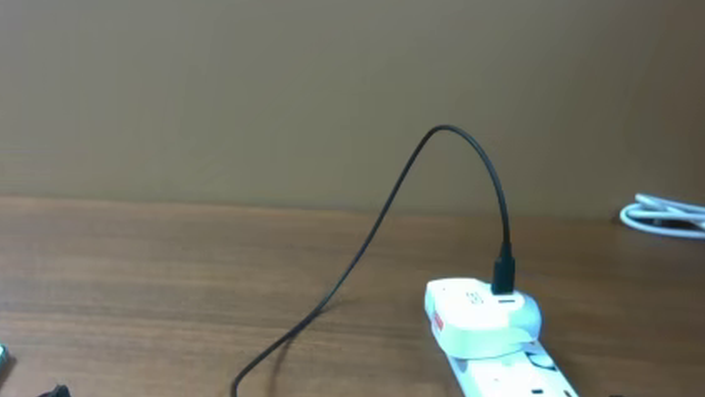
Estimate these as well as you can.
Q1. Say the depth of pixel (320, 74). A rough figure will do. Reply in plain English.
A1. The depth is 60 cm.

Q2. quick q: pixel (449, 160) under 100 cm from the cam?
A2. yes

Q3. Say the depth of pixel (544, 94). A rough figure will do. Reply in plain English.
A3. Depth: 60 cm.

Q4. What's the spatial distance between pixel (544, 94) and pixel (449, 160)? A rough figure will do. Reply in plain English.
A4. 12 cm

